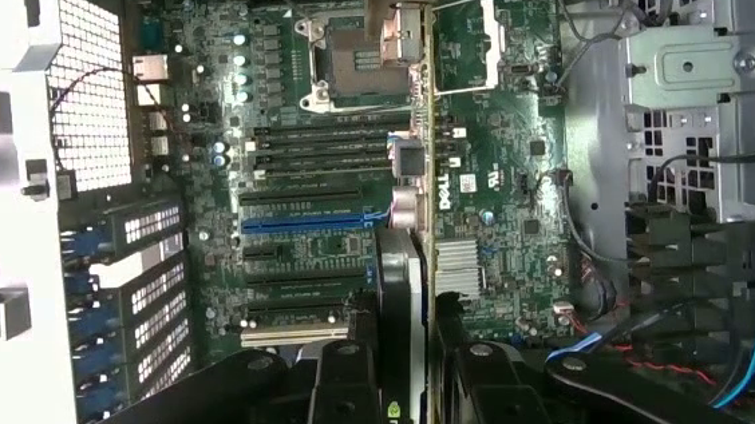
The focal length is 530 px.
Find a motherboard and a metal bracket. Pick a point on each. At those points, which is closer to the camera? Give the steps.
Motherboard: at (285, 134), depth: about 39.0 cm
Metal bracket: at (678, 67), depth: about 31.4 cm
Compare the depths: 31.4 < 39.0
Answer: metal bracket
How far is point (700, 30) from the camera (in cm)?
31.4
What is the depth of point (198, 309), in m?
0.40
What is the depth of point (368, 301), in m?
0.14
